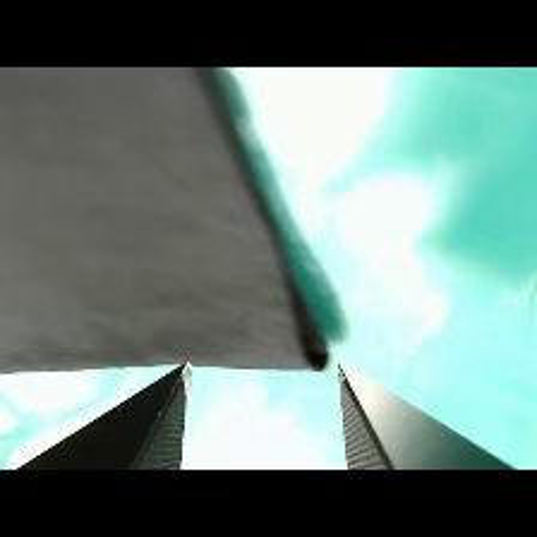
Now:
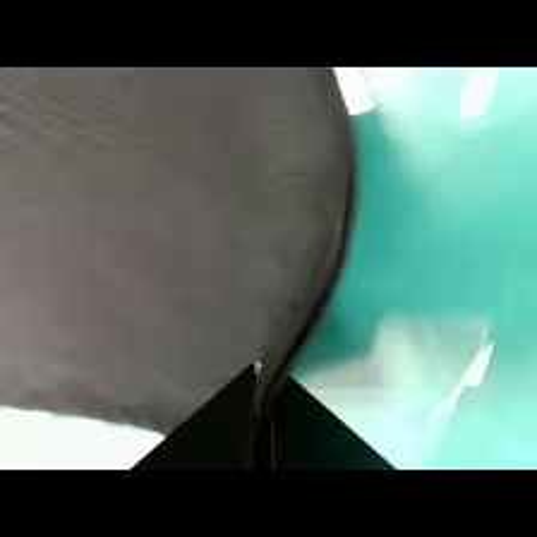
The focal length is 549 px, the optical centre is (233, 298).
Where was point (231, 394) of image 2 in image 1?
on the gripper
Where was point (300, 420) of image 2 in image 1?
on the gripper
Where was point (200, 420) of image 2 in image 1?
on the gripper
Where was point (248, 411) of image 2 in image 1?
on the gripper
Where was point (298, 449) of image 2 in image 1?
on the gripper
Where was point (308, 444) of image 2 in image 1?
on the gripper
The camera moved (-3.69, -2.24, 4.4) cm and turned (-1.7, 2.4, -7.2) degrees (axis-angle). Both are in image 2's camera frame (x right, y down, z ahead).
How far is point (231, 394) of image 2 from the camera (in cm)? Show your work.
Match in image 1: it moves with the camera, so can't triangulate
Depth ~ 14.0 cm
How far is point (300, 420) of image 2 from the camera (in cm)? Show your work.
Match in image 1: it moves with the camera, so can't triangulate
Depth ~ 12.4 cm
